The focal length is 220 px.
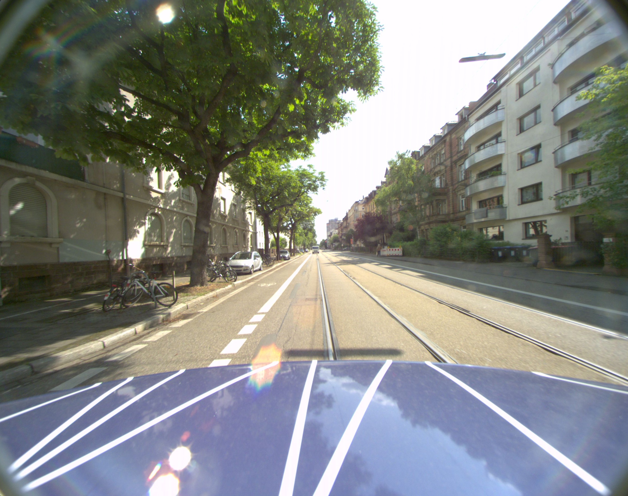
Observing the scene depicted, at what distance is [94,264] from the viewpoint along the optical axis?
344 inches

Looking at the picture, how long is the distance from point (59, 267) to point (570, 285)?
18.1 meters

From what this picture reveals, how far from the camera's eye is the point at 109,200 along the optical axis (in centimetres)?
949

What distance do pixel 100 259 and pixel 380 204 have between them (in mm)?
26996

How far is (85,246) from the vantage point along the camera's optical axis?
27.7 ft

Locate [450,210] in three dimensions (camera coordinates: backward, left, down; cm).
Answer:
(-2804, -1714, -511)

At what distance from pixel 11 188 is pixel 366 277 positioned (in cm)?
1281

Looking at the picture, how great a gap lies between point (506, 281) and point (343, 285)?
692 cm

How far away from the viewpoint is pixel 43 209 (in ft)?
23.8

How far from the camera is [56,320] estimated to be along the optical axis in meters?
5.39

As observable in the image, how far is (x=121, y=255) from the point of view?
32.8 feet

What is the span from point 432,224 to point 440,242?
31.9ft

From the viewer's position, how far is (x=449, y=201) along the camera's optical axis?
92.2 feet

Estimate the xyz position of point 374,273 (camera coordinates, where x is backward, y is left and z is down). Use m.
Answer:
(-12.89, -3.46, 1.37)

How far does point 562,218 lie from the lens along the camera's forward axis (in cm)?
1529

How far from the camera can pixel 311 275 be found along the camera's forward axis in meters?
13.5

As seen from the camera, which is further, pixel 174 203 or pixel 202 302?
pixel 174 203

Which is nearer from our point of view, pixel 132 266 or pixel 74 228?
pixel 74 228

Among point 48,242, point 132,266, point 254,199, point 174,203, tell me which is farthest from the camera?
point 254,199

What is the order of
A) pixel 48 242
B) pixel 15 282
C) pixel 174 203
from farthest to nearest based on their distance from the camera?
pixel 174 203, pixel 48 242, pixel 15 282

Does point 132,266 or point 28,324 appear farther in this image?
point 132,266

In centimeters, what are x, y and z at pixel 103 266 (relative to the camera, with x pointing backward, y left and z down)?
(-908, 873, 66)

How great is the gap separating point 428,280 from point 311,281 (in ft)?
17.7
